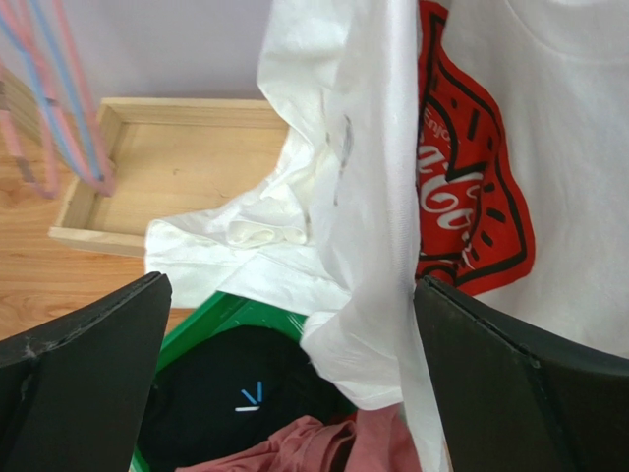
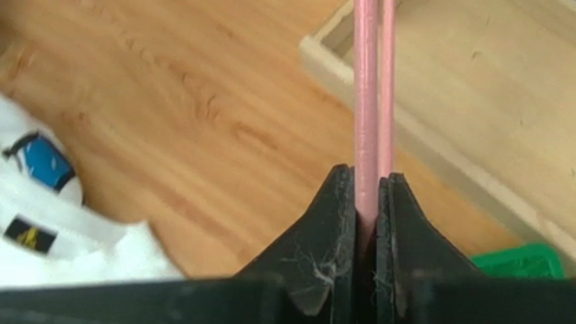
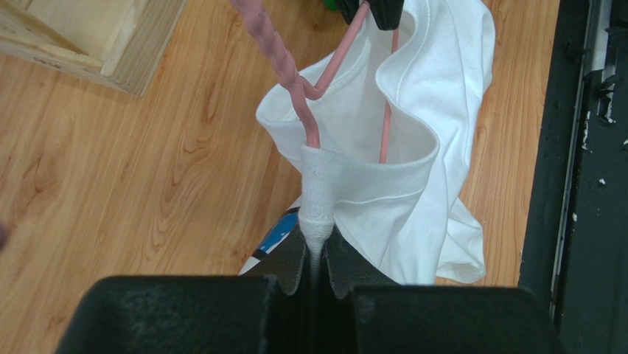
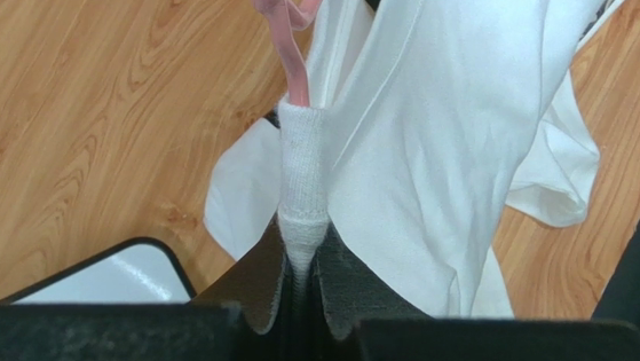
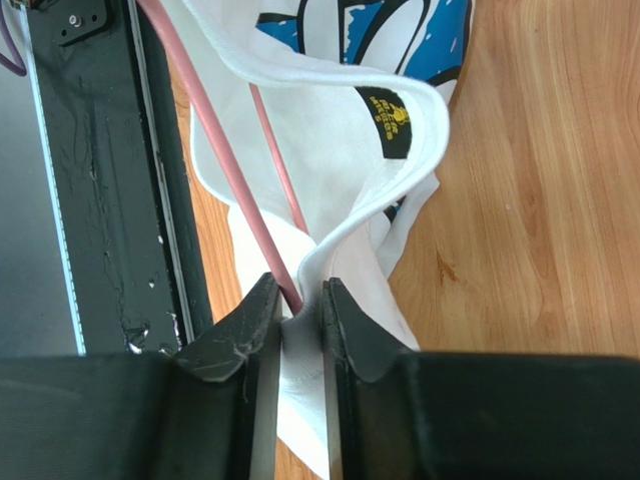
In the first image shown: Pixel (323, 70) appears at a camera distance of 44.5cm.
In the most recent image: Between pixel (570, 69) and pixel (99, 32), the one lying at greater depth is pixel (99, 32).
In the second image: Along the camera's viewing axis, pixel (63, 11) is 68.1cm out.
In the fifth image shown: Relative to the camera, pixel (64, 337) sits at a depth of 44.0cm.
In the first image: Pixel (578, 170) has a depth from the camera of 19.6cm.
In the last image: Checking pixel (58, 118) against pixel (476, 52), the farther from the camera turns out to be pixel (58, 118).
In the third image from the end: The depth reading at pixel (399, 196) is 15.6cm.
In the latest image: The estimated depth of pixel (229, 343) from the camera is 8.7cm.
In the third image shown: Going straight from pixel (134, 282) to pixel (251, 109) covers 35.5cm.
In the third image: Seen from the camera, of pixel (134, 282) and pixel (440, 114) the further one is pixel (440, 114).
